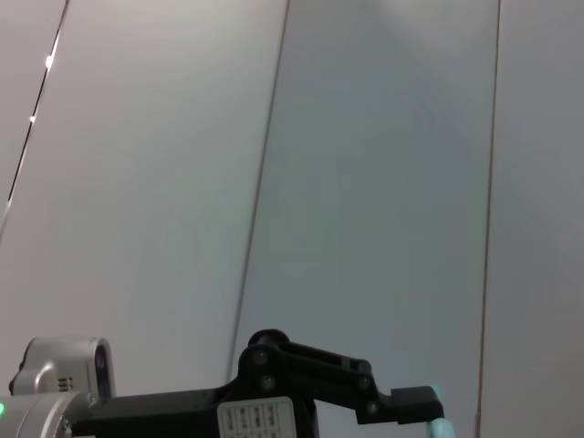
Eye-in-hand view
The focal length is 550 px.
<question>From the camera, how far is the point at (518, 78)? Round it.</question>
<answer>Around 64 cm</answer>
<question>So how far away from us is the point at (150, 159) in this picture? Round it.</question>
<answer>Around 81 cm</answer>
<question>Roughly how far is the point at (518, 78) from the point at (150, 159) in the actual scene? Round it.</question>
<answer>Around 50 cm</answer>
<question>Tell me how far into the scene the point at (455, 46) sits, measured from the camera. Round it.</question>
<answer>Around 71 cm</answer>
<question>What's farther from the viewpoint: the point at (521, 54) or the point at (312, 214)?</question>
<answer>The point at (312, 214)</answer>
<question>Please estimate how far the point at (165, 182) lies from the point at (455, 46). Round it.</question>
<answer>Around 44 cm</answer>
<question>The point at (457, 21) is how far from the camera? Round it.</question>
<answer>Around 72 cm</answer>
